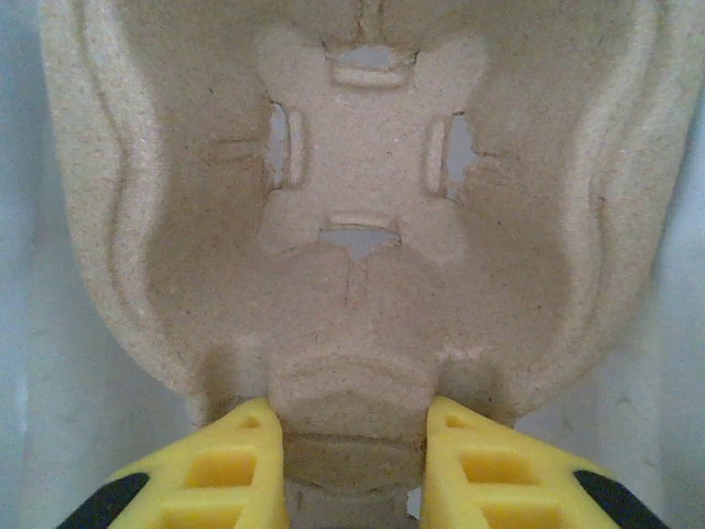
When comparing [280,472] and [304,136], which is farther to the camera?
[304,136]

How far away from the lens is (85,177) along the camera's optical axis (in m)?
0.070

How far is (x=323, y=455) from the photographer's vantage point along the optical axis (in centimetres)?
8.6

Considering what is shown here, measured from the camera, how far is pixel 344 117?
107 millimetres

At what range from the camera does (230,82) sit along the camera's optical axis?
0.089 m

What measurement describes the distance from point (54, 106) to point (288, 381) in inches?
2.38

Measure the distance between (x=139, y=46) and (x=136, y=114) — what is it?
10 millimetres

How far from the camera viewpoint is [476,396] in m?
0.090

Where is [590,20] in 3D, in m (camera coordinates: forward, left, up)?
(0.072, -0.039, 0.040)

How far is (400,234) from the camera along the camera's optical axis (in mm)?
115

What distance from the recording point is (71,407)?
0.141m

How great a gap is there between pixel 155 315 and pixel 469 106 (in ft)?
0.277

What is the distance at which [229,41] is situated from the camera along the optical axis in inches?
3.41

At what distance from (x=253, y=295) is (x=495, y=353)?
0.176 ft

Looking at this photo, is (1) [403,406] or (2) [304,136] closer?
(1) [403,406]

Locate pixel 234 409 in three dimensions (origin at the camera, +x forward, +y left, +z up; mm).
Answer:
(86, 25, -30)

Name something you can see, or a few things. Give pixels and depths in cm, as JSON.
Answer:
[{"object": "pulp cup carrier", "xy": [365, 222], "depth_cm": 11.5}]

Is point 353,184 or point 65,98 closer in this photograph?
point 65,98
